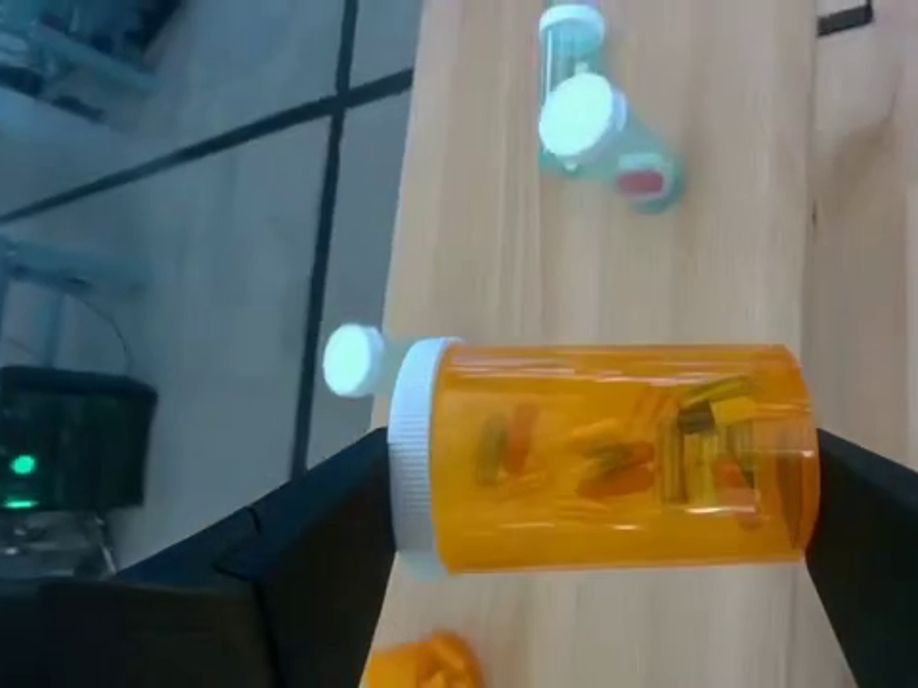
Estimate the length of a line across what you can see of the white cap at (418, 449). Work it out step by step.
Real size ≈ 3.7 cm
Edge pixels: (409, 561), (427, 340)
Apparent size = sqrt((427 - 409)^2 + (561 - 340)^2) = 222 px
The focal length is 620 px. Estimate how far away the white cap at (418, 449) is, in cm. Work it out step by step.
Distance = focal length * real size / apparent size = 620 * 3.7 / 222 = 10.3 cm
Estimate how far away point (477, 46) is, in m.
0.303
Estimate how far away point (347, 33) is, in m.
1.999
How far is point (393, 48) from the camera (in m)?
1.857
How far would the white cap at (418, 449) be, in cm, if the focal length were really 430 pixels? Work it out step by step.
Distance = focal length * real size / apparent size = 430 * 3.7 / 222 = 7.2 cm
